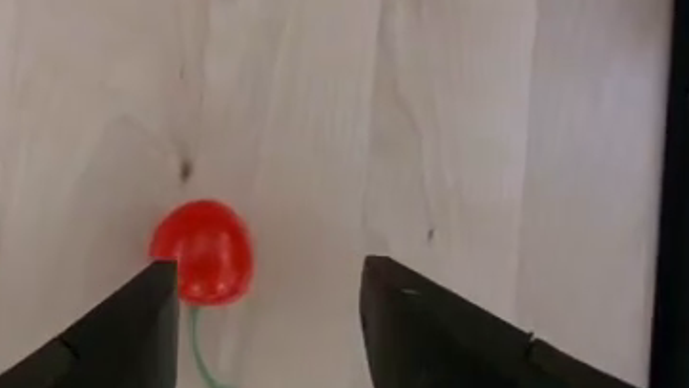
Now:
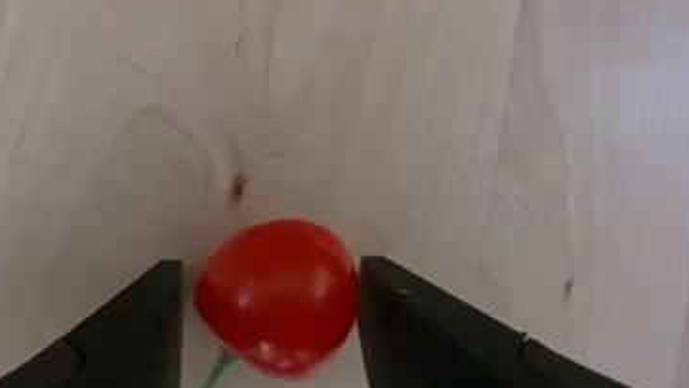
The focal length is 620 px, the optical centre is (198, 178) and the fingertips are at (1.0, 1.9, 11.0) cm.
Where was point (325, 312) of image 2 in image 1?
[235, 262]
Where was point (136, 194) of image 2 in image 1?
[114, 177]
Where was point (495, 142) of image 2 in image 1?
[367, 133]
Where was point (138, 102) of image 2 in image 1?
[113, 114]
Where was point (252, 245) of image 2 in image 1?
[183, 218]
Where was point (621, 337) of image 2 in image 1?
[473, 268]
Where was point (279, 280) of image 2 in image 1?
[202, 241]
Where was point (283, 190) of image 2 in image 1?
[216, 171]
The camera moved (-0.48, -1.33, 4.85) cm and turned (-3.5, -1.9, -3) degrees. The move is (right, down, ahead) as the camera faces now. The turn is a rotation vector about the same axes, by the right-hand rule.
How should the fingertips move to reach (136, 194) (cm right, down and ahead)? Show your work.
Same point in image 1: (114, 177)
Lens distortion: small
Without the rotation = (114, 177) rotated by (3.5, 1.9, 3) degrees = (136, 135)
Disparity in y = 135 - 194 = -59 px
Pixels from centre = 135 - 178 = -43 px
Depth = (focal length * move down - pixels from centre * move ahead) / disparity = (620 * (-1.33) - (-43) * 4.85) / (-59) = (-824.6 - (-208.55)) / (-59) = -616.05 / (-59) = 10.4 cm
Right of the camera = (x - centre x) * depth / focal length = (136 - 198) * 10.4 / 620 = -1.0 cm
Down from the camera = (y - centre y) * depth / focal length = (194 - 178) * 10.4 / 620 = 0.3 cm
Offset = (right, down, depth) - fingertips = (-1.0, 0.3, 10.4) - (1.0, 1.9, 11.0) = (-2.0, -1.6, -0.6) cm
Would the fingertips close on that exact spot? maybe
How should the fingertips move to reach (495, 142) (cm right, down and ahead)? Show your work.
Same point in image 1: (367, 133)
Lens distortion: small
Without the rotation = (367, 133) rotated by (3.5, 1.9, 3) degrees = (394, 104)
Disparity in x = 394 - 495 = -101 px
Pixels from centre = 394 - 198 = 196 px
Depth = (focal length * move right - pixels from centre * move ahead) / disparity = (620 * (-0.48) - 196 * 4.85) / (-101) = (-297.6 - 950.6) / (-101) = -1248.2 / (-101) = 12.4 cm
Right of the camera = (x - centre x) * depth / focal length = (495 - 198) * 12.4 / 620 = 5.9 cm
Down from the camera = (y - centre y) * depth / focal length = (142 - 178) * 12.4 / 620 = -0.7 cm
Offset = (right, down, depth) - fingertips = (5.9, -0.7, 12.4) - (1.0, 1.9, 11.0) = (4.9, -2.6, 1.4) cm
Would the fingertips close on that exact spot? no
